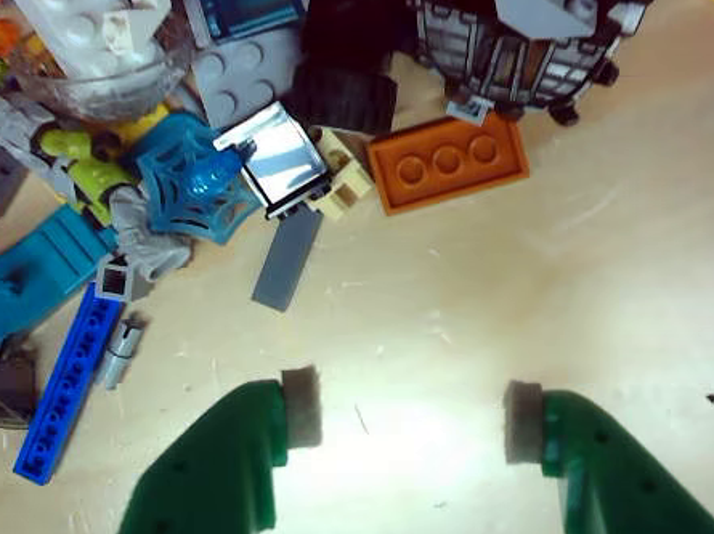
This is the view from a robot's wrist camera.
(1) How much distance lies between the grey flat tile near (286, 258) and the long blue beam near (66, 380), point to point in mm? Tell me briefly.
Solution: 72 mm
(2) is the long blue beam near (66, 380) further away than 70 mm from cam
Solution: Yes.
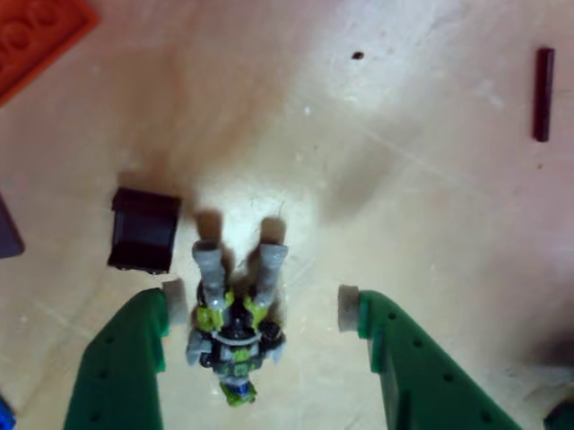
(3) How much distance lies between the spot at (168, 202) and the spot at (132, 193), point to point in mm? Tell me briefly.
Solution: 13 mm
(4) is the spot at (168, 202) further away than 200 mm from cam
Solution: No.
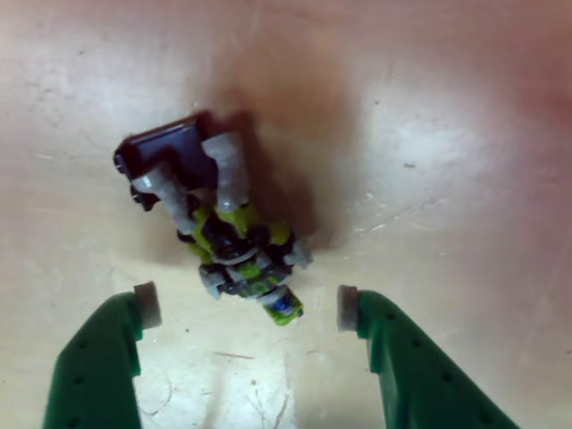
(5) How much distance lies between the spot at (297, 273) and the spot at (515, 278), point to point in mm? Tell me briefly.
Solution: 93 mm
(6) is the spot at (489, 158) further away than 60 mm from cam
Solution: Yes.
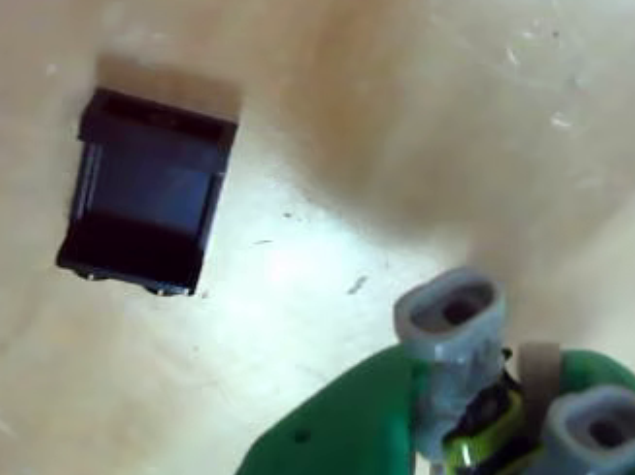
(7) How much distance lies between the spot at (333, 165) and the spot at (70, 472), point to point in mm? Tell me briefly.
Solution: 85 mm
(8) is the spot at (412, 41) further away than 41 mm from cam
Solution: Yes.
